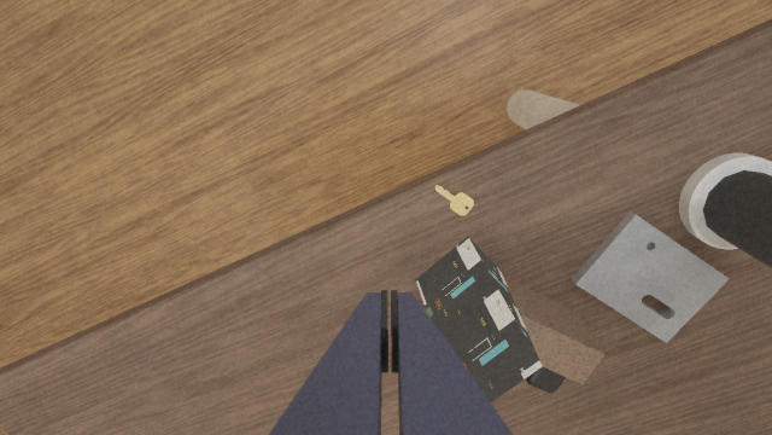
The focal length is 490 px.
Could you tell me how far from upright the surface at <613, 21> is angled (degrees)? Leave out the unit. 90
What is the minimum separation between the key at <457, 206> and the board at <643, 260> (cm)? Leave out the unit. 13.1
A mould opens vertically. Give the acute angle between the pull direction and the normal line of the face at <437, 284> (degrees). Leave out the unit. 72
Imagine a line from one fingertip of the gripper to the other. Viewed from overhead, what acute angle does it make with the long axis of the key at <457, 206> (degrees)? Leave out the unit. 35
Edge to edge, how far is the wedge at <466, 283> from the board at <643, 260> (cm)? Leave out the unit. 7.3
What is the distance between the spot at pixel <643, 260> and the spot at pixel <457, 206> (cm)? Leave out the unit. 19.0
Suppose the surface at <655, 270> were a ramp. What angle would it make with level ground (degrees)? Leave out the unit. 0
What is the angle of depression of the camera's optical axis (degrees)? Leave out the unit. 71
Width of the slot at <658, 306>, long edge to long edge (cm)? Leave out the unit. 1.2
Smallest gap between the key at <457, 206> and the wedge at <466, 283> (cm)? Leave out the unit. 2.3
